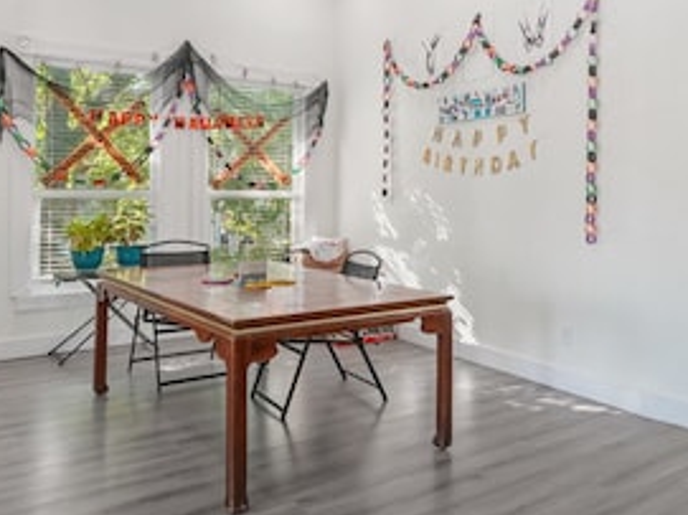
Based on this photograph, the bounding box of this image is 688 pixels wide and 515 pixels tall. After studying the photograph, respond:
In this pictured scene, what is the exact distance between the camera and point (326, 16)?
6629 millimetres

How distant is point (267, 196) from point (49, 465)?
3.33 m

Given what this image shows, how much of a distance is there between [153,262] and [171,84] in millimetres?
1683

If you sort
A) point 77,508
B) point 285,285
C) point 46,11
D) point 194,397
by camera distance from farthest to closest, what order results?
point 46,11 → point 194,397 → point 285,285 → point 77,508

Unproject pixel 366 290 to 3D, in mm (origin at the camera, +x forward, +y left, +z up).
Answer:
(3592, -140, -154)

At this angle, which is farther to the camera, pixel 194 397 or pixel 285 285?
pixel 194 397

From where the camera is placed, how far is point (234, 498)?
296 cm

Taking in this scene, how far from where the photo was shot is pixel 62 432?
4.04m

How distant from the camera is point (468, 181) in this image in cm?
509

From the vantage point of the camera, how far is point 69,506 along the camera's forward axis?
3.15m

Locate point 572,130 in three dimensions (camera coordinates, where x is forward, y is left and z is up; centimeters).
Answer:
(417, -142, 78)

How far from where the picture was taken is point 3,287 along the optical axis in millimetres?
5666

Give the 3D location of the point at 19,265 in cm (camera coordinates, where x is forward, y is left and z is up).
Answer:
(570, 222, -2)

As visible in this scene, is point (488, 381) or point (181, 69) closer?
point (488, 381)

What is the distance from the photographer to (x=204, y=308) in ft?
10.4

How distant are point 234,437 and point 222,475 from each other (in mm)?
506

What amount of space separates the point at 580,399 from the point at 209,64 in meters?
4.01

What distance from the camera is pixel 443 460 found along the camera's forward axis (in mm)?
3321

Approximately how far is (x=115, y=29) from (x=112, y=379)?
2.66m

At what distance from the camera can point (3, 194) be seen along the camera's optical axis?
563cm

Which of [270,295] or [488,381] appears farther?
[488,381]

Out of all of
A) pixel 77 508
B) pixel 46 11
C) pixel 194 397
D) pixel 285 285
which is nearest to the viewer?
pixel 77 508

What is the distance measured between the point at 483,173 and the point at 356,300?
6.70 ft
